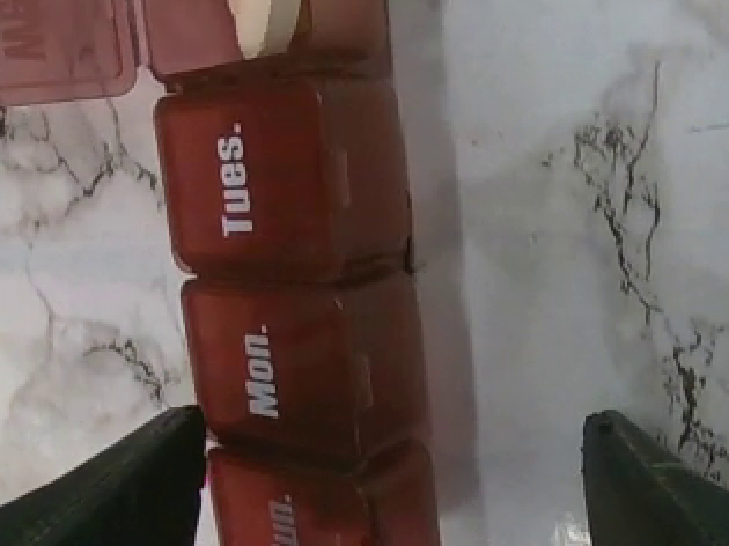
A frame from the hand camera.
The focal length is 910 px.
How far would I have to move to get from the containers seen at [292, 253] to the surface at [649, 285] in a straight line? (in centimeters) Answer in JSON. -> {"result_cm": 5.7}
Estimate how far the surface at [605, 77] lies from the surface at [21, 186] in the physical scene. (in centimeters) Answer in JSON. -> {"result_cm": 11.3}
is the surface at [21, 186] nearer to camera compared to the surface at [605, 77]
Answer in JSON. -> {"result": false}
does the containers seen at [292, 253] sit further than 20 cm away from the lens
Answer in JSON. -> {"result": false}
